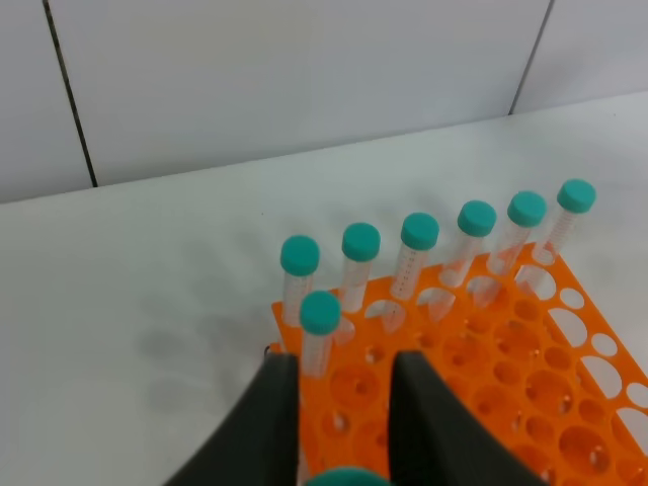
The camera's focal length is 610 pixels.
If a cloth is pulled across the picture starting from the right edge, which gets covered first: the teal cap at [577, 196] or the test tube at [300, 252]? Format: JSON

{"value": "the teal cap"}

To tow the teal cap at [577, 196] over to the test tube at [300, 252], which way should the robot drag it, right or left? Format: JSON

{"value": "left"}

